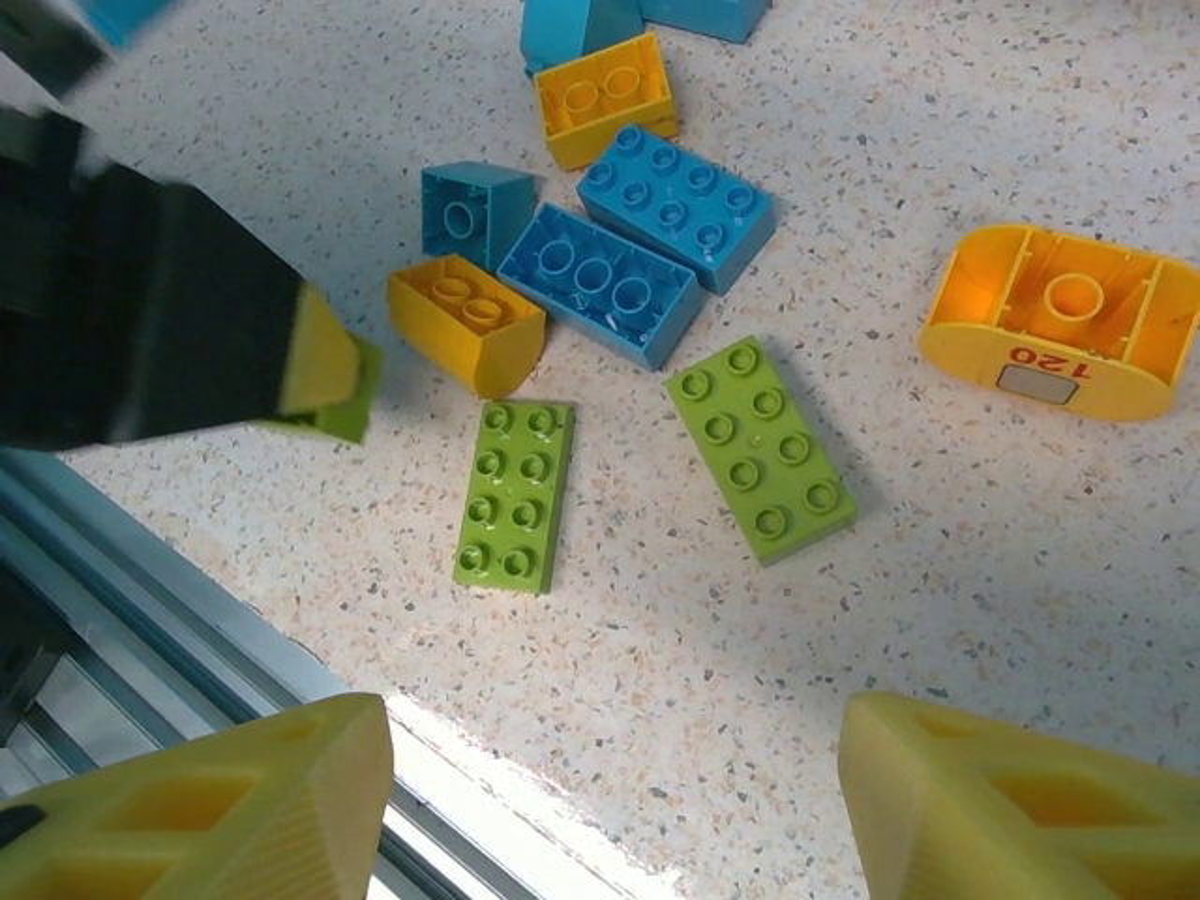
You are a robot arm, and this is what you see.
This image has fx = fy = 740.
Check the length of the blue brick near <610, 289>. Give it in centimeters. 6.7
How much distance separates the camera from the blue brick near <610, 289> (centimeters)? 24.5
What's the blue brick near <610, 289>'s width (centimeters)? 3.4
